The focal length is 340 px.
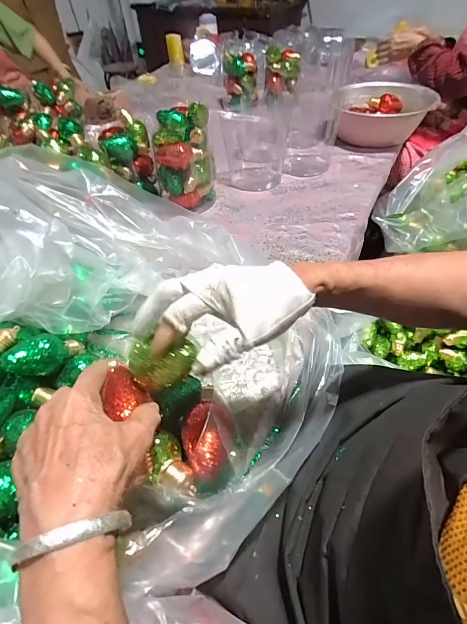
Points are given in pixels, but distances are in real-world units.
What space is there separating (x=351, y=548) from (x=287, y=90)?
1272 mm

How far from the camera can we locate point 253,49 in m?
1.417

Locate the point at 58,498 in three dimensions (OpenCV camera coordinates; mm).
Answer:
(-93, 99, 179)

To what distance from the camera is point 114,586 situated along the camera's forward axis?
168 mm

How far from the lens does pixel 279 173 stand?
0.854m

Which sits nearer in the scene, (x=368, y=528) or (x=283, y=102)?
(x=368, y=528)

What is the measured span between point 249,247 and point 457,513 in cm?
53.5

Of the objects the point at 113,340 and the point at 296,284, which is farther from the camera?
the point at 113,340

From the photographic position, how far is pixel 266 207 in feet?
2.477

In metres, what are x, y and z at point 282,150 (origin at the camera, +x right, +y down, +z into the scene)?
(0.134, -0.446, 0.929)

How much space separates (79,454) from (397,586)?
190 millimetres

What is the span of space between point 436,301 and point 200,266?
13.50 inches

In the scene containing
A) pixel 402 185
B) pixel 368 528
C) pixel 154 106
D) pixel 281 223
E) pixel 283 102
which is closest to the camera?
pixel 368 528

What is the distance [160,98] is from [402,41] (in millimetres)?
878

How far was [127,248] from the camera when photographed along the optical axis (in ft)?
1.840

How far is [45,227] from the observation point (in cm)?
42.6

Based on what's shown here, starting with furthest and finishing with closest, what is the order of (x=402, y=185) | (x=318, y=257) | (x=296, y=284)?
(x=402, y=185)
(x=318, y=257)
(x=296, y=284)

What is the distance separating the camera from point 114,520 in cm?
18.0

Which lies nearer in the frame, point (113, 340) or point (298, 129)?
point (113, 340)

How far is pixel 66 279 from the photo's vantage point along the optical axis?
0.479 metres

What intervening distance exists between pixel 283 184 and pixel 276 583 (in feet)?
2.475

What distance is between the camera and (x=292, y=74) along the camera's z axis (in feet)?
3.561

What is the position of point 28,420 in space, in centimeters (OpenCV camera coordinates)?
(-23.7, 12.4, 38.7)
